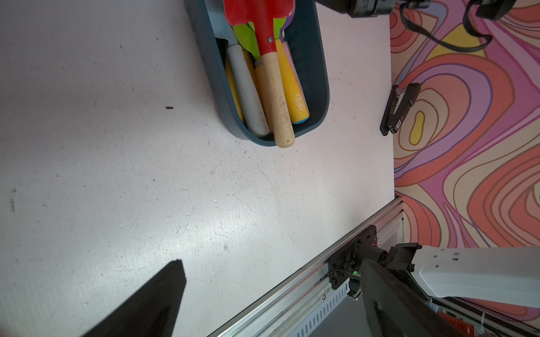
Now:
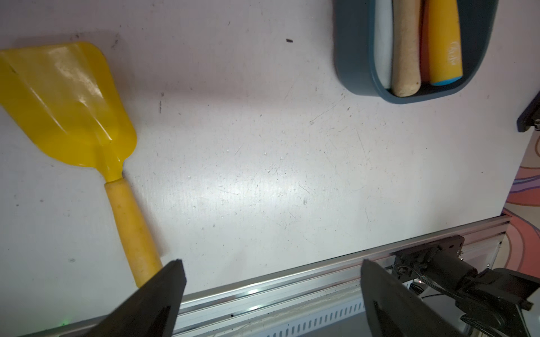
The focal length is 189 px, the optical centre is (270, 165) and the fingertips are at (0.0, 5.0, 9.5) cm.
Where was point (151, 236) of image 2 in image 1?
out of view
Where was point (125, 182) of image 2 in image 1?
out of view
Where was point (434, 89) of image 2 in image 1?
[299, 127]
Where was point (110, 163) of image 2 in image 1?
out of view
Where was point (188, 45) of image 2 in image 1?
[44, 132]
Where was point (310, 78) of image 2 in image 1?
[200, 135]
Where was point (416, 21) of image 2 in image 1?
[281, 87]
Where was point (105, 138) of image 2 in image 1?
out of view
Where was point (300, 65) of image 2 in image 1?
[186, 126]
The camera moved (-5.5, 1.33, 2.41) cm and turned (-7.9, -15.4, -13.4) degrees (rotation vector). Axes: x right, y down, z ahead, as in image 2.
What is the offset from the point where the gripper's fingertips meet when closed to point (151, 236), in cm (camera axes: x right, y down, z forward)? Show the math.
In image 1: out of view, so can't triangulate
Depth by eye: about 20.4 cm
Right of the camera: about -12.9 cm
Down from the camera: about 7.1 cm
From the fingertips = (right, down, depth) - fingertips = (-12.9, 7.1, 20.4) - (0.0, 5.0, 9.5) = (-12.9, 2.1, 10.9) cm
Between the fingers? no
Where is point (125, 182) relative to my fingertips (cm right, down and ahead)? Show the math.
In image 1: out of view, so can't triangulate
Depth by eye: about 17.5 cm
Right of the camera = (x - centre x) * depth / focal length = (125 - 270) * 17.5 / 189 = -13.4 cm
Down from the camera = (y - centre y) * depth / focal length = (182 - 165) * 17.5 / 189 = 1.6 cm
From the fingertips = (right, down, depth) - fingertips = (-13.4, 1.6, 17.5) - (0.0, 5.0, 9.5) = (-13.4, -3.4, 8.0) cm
Between the fingers? no
